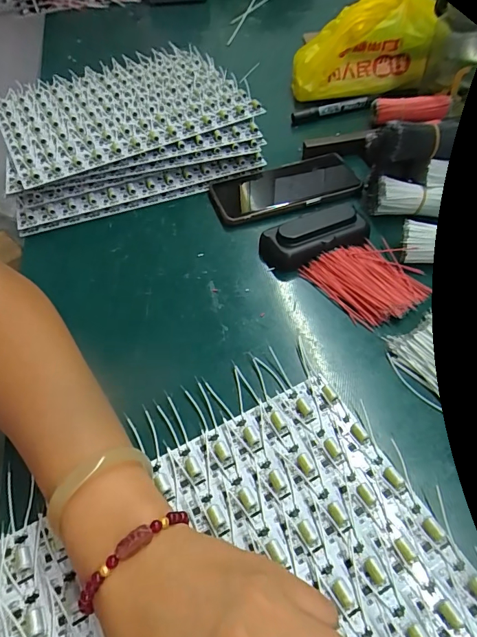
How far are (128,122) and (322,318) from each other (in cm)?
34.4

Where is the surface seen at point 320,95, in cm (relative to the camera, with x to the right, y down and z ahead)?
(11.6, -31.4, 57.6)

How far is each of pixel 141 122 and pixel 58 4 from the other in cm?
70.7

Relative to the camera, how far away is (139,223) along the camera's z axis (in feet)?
1.489

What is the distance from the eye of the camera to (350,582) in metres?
0.236

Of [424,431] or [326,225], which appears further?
[326,225]

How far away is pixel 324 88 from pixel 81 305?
1.480ft

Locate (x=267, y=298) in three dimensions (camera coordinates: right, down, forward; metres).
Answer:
(0.027, -0.018, 0.374)

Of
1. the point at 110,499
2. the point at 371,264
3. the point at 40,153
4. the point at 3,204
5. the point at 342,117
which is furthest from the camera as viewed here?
the point at 3,204

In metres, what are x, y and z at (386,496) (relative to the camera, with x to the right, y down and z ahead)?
(0.096, 0.115, 0.264)

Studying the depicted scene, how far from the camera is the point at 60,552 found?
0.828 feet

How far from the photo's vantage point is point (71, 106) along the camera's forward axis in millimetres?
534

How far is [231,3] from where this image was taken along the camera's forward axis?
0.853m

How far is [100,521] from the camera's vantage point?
21.1cm

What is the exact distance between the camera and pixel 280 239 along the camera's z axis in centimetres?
39.5

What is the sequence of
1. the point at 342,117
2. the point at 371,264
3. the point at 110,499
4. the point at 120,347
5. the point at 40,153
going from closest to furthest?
the point at 110,499 → the point at 120,347 → the point at 371,264 → the point at 40,153 → the point at 342,117

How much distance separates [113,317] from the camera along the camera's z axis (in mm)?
370

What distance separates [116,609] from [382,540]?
0.155 metres

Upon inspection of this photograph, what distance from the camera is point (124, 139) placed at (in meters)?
0.471

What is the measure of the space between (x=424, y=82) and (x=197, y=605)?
65.0 centimetres

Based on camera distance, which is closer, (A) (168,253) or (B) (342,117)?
(A) (168,253)

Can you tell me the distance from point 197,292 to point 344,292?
0.135m
